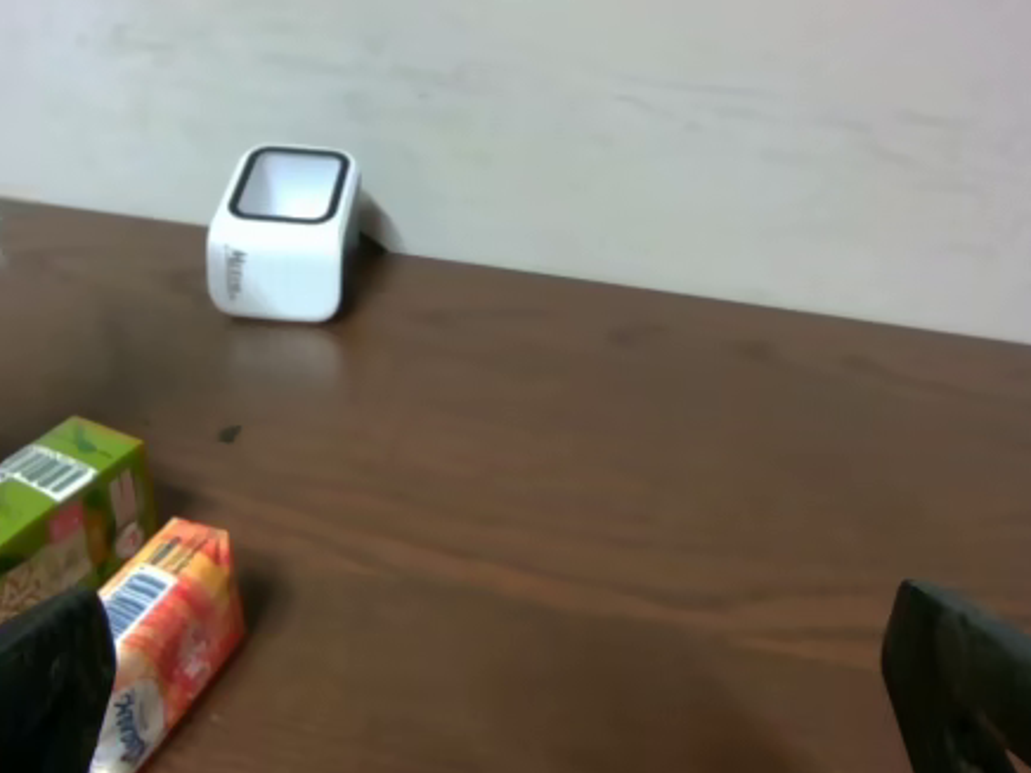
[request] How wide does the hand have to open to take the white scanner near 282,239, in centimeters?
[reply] I'd put it at 9.1 centimeters.
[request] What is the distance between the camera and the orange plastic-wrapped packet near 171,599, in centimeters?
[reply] The depth is 24.2 centimeters.
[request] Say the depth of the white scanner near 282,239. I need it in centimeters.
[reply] That's 48.4 centimeters.
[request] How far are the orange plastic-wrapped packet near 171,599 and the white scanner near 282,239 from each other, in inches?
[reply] I'd say 11.4 inches.
